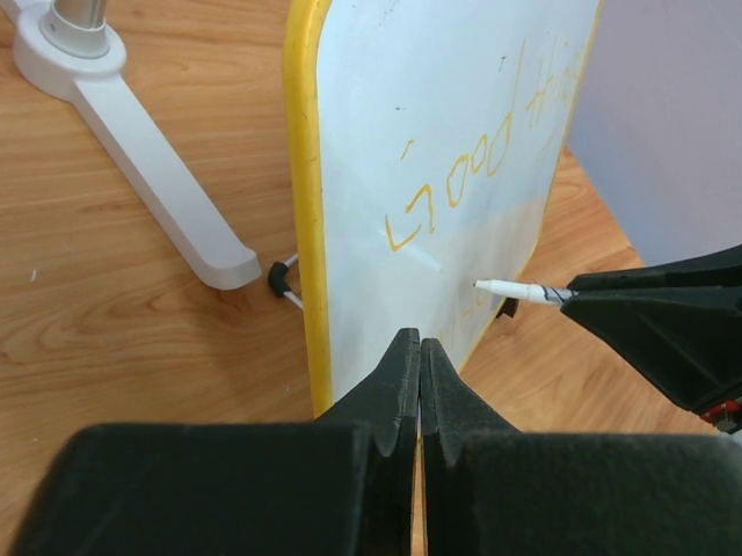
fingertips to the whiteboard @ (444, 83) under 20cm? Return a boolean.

true

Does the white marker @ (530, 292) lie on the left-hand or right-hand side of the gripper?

right

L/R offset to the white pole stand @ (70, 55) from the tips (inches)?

left: 8.5in

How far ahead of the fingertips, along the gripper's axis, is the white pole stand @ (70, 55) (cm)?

21.1cm

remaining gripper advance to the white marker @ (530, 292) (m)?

0.085m

